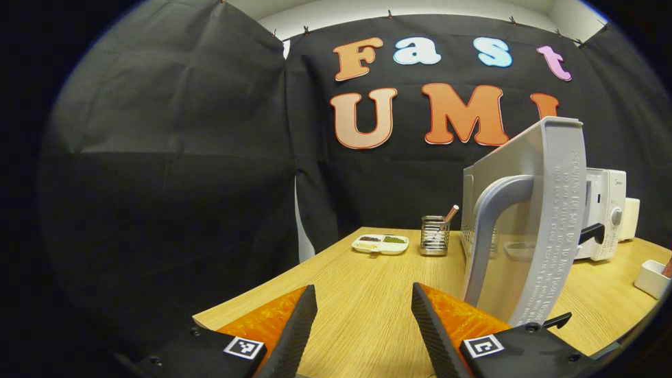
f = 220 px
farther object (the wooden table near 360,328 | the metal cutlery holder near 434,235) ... the metal cutlery holder
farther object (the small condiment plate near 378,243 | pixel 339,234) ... pixel 339,234
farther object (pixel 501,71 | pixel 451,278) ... pixel 501,71
